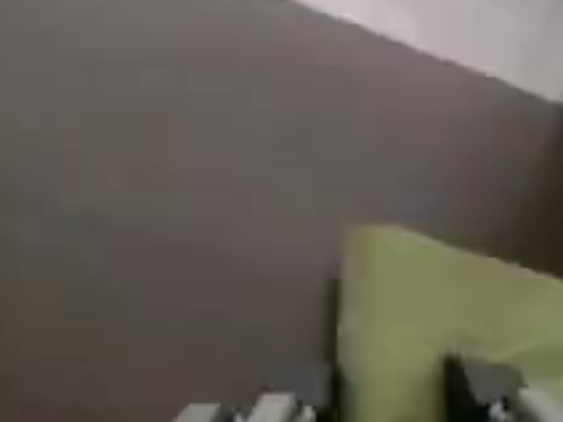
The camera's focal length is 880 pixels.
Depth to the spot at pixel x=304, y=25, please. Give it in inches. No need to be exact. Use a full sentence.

From where the picture was taken, the spot at pixel x=304, y=25 is about 23 in away.

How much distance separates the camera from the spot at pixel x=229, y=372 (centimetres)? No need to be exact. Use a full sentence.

Seen from the camera, the spot at pixel x=229, y=372 lies at a depth of 24 cm.

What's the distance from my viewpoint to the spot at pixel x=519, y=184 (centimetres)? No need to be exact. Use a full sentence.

From where the picture was taken, the spot at pixel x=519, y=184 is about 44 cm away.

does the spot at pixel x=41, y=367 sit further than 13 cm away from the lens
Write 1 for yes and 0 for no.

1

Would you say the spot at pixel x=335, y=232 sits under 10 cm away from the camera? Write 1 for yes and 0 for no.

0

